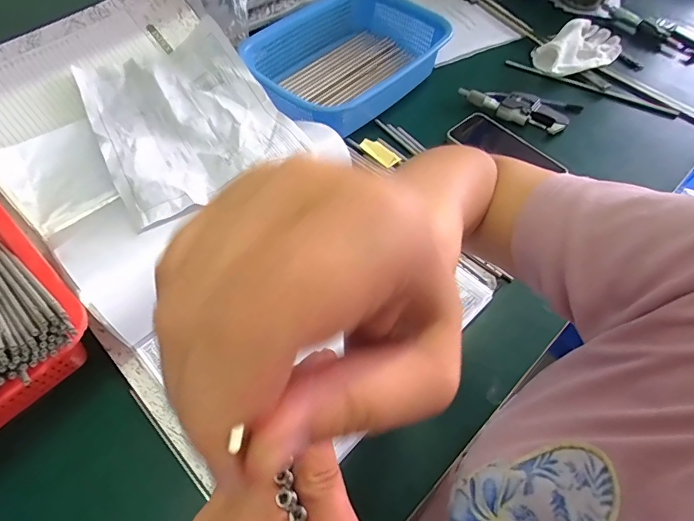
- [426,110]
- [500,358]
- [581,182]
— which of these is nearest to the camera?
[581,182]

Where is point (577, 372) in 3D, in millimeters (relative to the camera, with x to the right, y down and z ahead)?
(133, 65, 245)

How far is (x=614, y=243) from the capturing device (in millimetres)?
227

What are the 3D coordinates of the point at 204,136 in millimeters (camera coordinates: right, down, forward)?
(-163, -142, 486)

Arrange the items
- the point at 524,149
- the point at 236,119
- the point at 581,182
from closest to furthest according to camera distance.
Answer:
the point at 581,182
the point at 236,119
the point at 524,149

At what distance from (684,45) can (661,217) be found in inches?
26.11

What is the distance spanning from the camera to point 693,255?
20.1 cm

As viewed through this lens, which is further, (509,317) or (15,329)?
(509,317)

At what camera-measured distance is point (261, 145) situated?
45.4 centimetres

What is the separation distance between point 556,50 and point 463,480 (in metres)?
0.638

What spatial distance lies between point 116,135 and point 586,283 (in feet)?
1.601

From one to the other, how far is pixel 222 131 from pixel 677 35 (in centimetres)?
71.1

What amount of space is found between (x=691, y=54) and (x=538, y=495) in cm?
78.1

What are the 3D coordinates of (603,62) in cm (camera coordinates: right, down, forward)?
(40.1, -31.0, 66.4)

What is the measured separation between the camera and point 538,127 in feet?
1.933

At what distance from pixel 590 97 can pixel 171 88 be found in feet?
1.919

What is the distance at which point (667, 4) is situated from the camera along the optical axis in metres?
0.736

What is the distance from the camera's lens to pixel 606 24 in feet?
2.363

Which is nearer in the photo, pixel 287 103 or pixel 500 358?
pixel 500 358

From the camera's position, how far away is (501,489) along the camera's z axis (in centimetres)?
24.0

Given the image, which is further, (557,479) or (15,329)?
(15,329)

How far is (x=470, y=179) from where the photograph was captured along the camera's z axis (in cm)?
28.6

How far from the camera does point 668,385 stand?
0.198 metres
